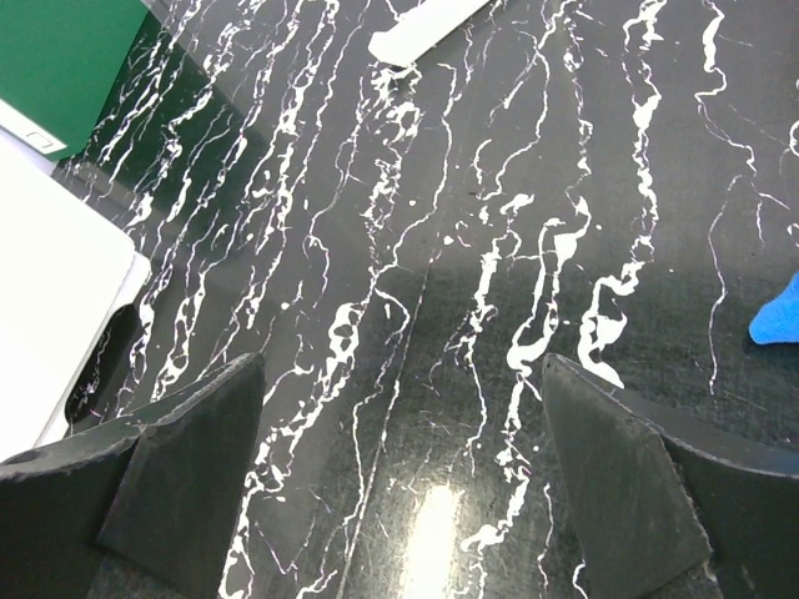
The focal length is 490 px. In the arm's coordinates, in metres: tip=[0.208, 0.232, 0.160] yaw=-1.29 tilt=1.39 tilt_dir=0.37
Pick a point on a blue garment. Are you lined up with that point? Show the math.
Blue garment: pixel (775, 325)
Spot straight below the gripper: (518, 455)
Gap right in the picture: about 0.131 m
Gap up in the picture: about 0.044 m
Picture right, in the arm's axes = (cos(yaw), sin(yaw)) = (cos(-1.29), sin(-1.29)) = (0.277, -0.961)
Picture up, in the arm's axes = (-sin(yaw), cos(yaw)) = (0.961, 0.277)
Move = gap right * picture right + gap up * picture up = 0.131 * (0.277, -0.961) + 0.044 * (0.961, 0.277) = (0.079, -0.114) m
Goal = tip + move = (0.208, 0.232) + (0.079, -0.114) = (0.287, 0.118) m
Distance to move = sqrt(0.079^2 + (-0.114)^2) = 0.139 m
Lined up (within 0.02 m)? 0.139 >= 0.02, so no
